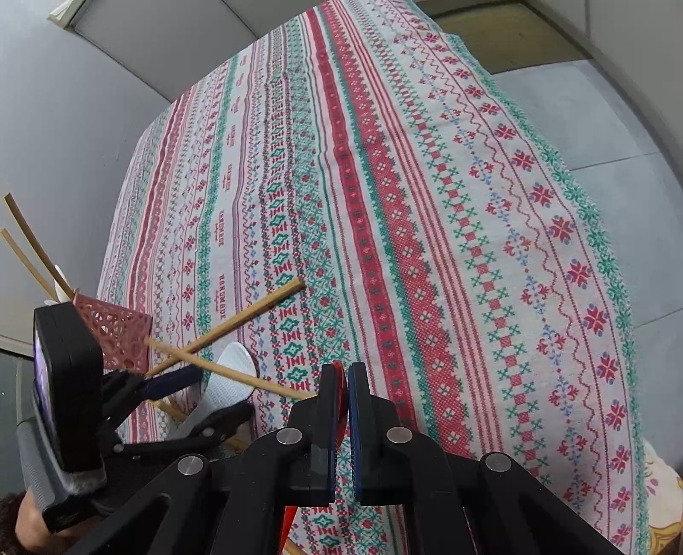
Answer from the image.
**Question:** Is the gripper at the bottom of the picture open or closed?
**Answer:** Closed or nearly closed

**Question:** Find the distance between the point at column 212, row 211 and the point at column 290, row 233. Use cm.
**Answer:** 11.6 cm

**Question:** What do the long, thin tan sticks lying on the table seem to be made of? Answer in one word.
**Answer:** Wood

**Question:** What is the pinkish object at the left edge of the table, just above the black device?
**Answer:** A perforated basket or holder

